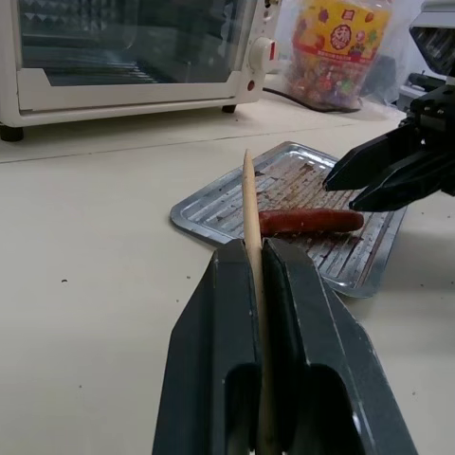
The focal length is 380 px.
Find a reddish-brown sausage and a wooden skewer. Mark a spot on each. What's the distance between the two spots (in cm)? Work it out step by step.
Reddish-brown sausage: pixel (308, 221), depth ≈ 25.6 cm
Wooden skewer: pixel (248, 203), depth ≈ 12.2 cm
Offset in the image plane ≈ 4.8 cm
Depth offset = 25.6 − 12.2 = 13.4 cm
Straight-line distance = √(offset in the image plane² + depth offset²) = √(4.8² + 13.4²) = 14.2 cm
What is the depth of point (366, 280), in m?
0.23
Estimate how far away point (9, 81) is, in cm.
27.9
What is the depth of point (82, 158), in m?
0.31
